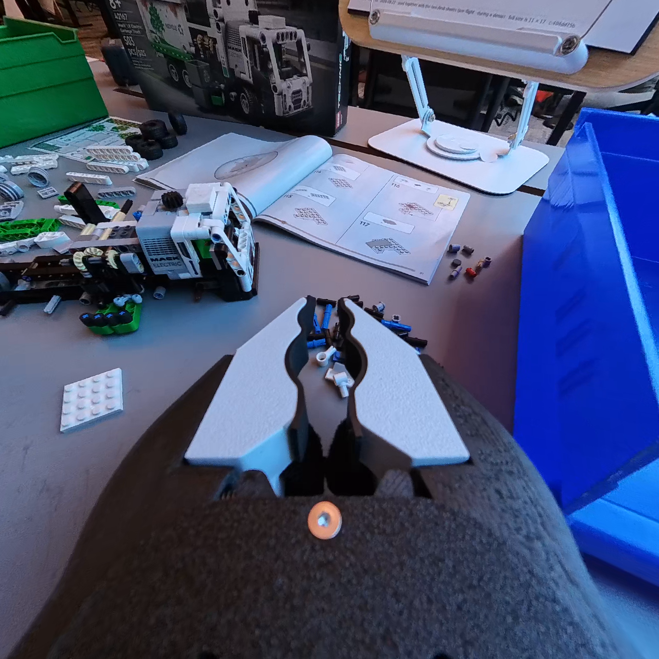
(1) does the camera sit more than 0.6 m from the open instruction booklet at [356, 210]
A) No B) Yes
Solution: A)
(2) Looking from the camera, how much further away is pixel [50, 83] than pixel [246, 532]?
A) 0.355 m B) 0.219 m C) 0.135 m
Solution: A)
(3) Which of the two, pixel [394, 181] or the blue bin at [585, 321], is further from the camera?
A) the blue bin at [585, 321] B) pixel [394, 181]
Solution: B)
